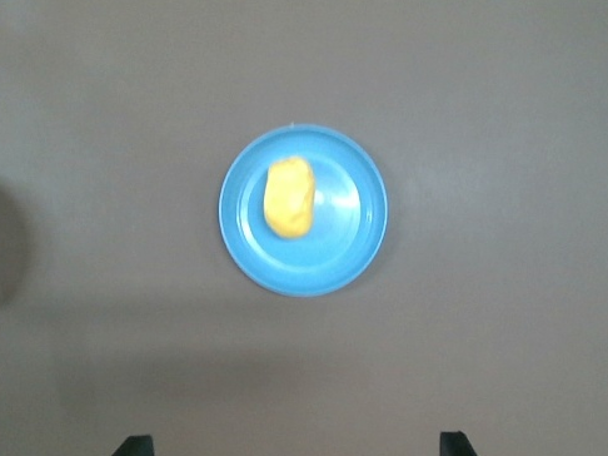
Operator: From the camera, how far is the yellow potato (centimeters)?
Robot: 54.6cm.
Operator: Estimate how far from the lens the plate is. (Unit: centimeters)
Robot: 58.7cm.
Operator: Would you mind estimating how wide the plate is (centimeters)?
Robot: 19.8cm.
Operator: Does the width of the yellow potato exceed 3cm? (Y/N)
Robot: Y.
